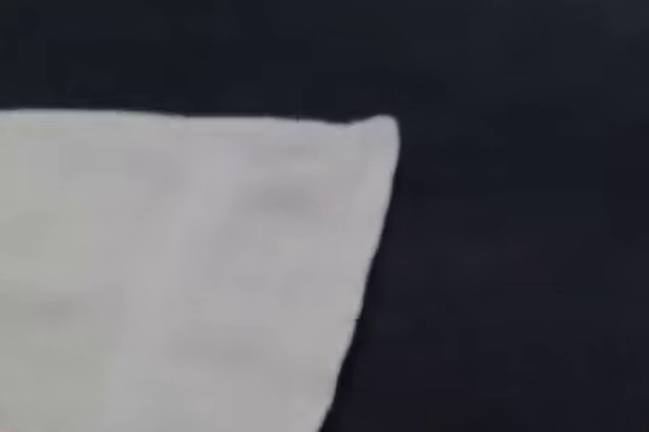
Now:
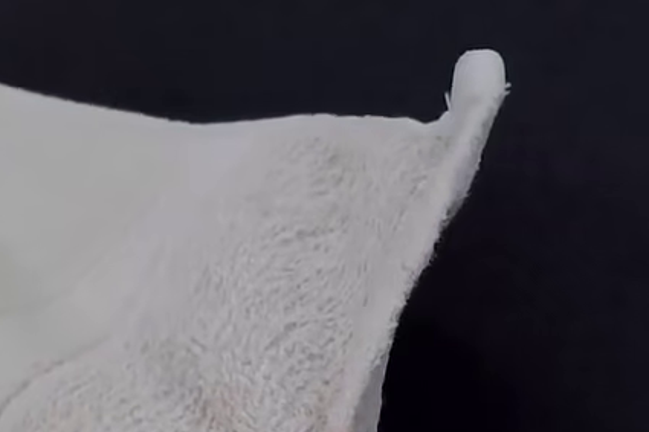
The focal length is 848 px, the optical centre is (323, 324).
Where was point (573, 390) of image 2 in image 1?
[348, 392]
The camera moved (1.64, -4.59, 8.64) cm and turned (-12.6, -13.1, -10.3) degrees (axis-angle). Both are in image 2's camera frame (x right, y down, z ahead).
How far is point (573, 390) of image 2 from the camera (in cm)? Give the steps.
In image 1: (348, 392)
Lens distortion: too large to triangulate
Depth by eye: about 18.1 cm
